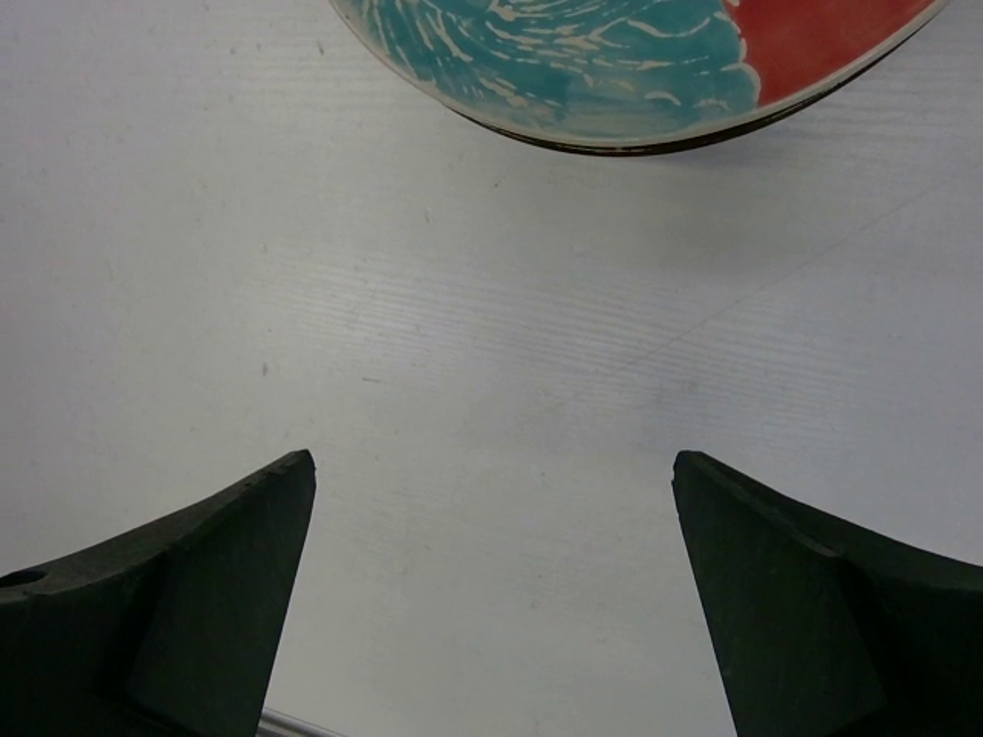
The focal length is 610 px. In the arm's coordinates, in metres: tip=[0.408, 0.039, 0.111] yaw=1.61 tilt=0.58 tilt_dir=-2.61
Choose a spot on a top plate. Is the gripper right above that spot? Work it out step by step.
Top plate: at (595, 76)
Going straight down, the gripper lands at: (578, 335)
Error right in the image ≈ 0.012 m
Error up in the image ≈ 0.095 m
Image right, in the arm's axes = (cos(yaw), sin(yaw)) = (cos(1.61), sin(1.61)) = (-0.039, 0.999)
Image up, in the arm's axes = (-sin(yaw), cos(yaw)) = (-0.999, -0.039)
Move = error right × image right + error up × image up = 0.012 × (-0.039, 0.999) + 0.095 × (-0.999, -0.039) = (-0.095, 0.008) m
New position = tip + move = (0.408, 0.039) + (-0.095, 0.008) = (0.313, 0.047) m
Distance to move = √((-0.095)² + 0.008²) = 0.095 m
Lined up (within 0.02 m)? 0.095 ≥ 0.02, so no
